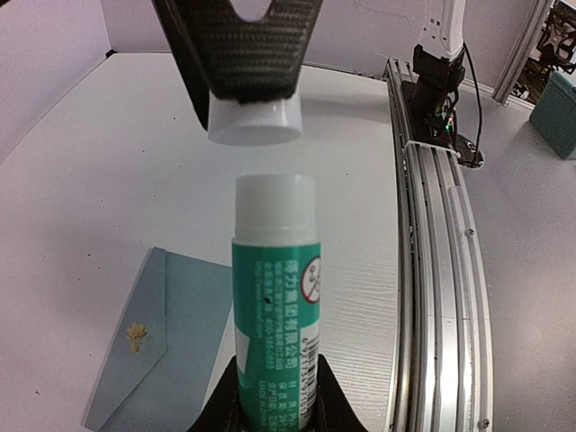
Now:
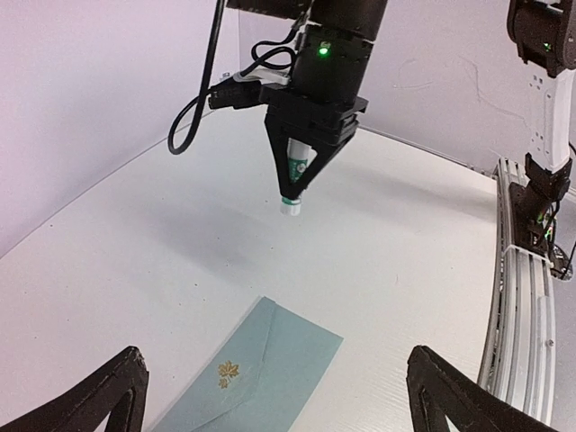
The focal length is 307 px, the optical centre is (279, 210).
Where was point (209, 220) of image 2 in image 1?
[91, 187]
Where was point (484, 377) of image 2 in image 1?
[407, 277]
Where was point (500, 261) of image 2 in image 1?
[402, 159]
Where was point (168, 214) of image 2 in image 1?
[53, 193]
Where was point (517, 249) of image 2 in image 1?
[417, 144]
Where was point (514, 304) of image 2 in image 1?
[423, 199]
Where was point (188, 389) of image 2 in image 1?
[106, 362]
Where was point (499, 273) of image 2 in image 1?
[402, 171]
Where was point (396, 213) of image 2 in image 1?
hidden
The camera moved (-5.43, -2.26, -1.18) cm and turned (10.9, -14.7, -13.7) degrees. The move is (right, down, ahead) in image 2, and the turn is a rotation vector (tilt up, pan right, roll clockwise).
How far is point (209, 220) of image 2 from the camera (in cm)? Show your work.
Same point in image 1: (91, 187)
Lens distortion: too large to triangulate
Depth ≈ 46.8 cm
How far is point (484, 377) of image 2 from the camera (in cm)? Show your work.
Same point in image 1: (407, 277)
Lens distortion: too large to triangulate
Depth ≈ 27.5 cm
